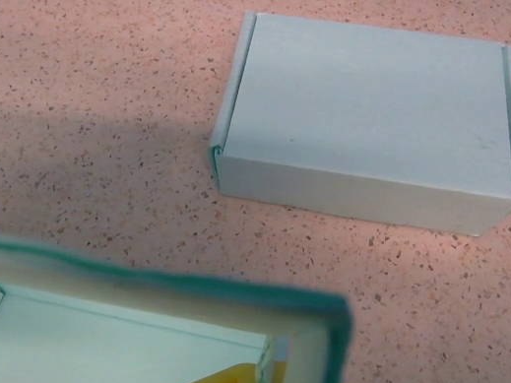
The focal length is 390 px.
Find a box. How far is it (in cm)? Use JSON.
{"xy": [362, 122], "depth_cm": 19.4}
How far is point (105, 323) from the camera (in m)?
0.20
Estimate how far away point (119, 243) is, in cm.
21.3
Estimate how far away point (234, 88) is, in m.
0.20
